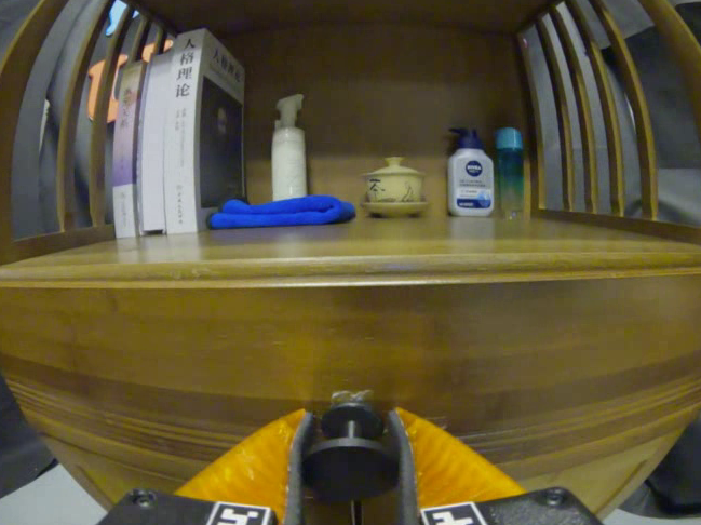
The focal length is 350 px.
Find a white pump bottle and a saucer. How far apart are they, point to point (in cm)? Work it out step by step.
White pump bottle: at (290, 155), depth ≈ 40.9 cm
Saucer: at (395, 211), depth ≈ 39.5 cm
Gap across the image ≈ 15.7 cm
Depth gap = 40.9 - 39.5 = 1.4 cm
Total distance = sqrt(gap across the image^2 + depth gap^2) = sqrt(15.7^2 + 1.4^2) = 15.8 cm
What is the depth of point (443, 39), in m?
0.397
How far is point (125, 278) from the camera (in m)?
0.128
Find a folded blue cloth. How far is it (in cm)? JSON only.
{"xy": [281, 211], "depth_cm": 33.1}
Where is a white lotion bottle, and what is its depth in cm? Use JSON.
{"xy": [470, 175], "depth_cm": 42.3}
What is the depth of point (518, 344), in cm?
12.8
